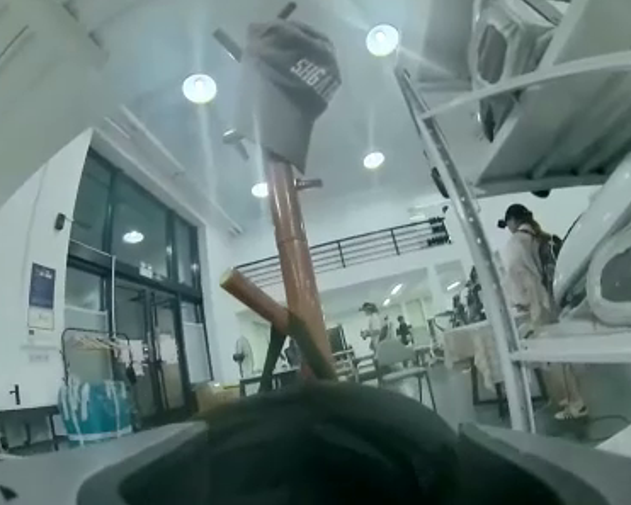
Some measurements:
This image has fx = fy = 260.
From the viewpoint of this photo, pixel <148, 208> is 469.8 centimeters away.
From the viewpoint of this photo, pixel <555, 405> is 118.4 centimeters away.
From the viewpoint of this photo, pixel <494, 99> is 43.0 centimeters away.
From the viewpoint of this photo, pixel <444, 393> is 236.8 centimeters away.
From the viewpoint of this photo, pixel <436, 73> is 73.6 centimeters away.
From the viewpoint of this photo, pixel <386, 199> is 634.0 centimeters away.
